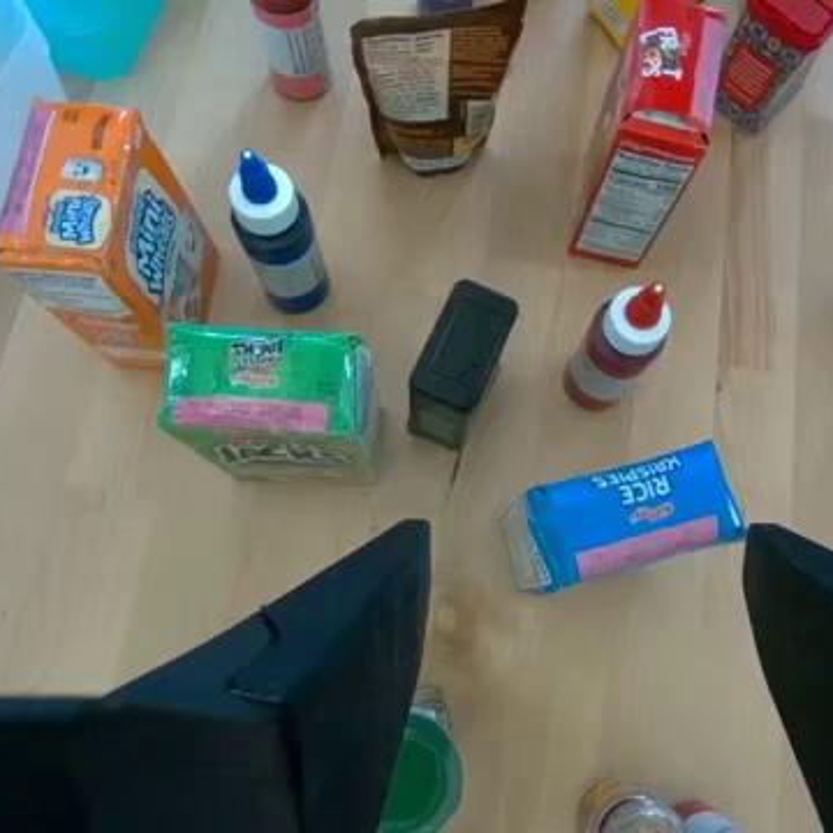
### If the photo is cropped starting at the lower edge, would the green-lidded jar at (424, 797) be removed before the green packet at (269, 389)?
Yes.

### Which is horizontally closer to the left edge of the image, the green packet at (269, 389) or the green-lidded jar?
The green packet.

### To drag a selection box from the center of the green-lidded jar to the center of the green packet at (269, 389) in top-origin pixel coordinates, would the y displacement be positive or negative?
Negative.

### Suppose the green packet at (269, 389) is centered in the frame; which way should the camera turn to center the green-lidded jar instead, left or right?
Right.

